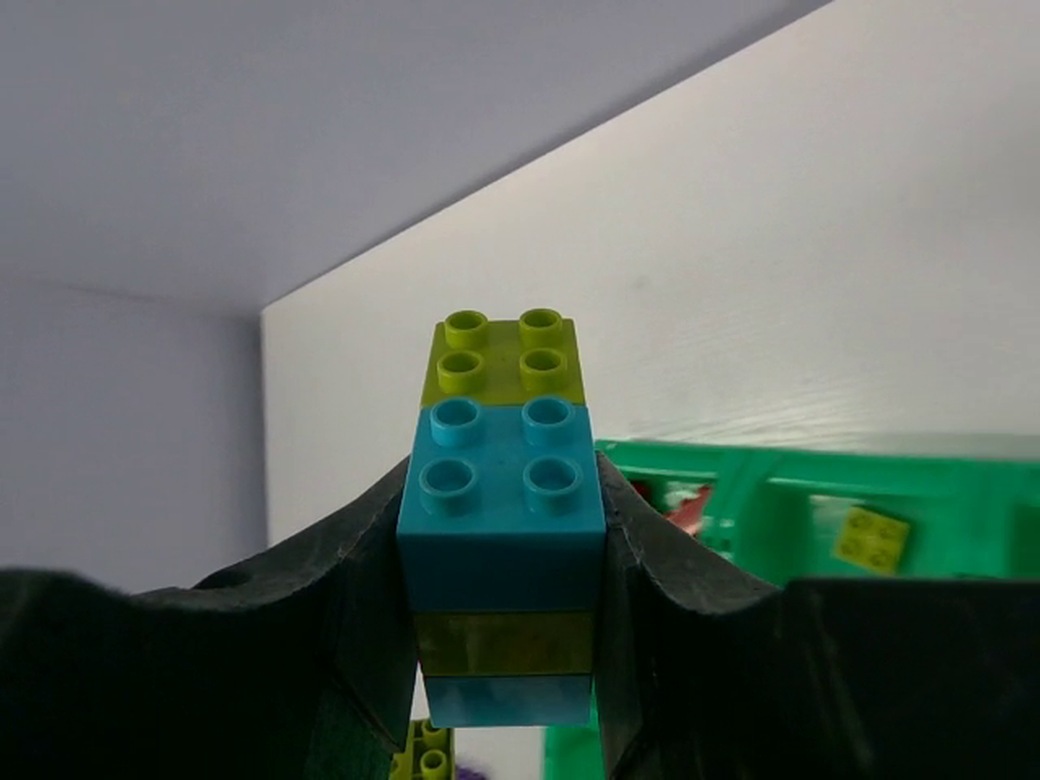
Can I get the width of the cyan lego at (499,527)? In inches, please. 1.2in.
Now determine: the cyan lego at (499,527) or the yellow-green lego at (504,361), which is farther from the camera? The yellow-green lego.
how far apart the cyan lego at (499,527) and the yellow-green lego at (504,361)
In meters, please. 0.046m.
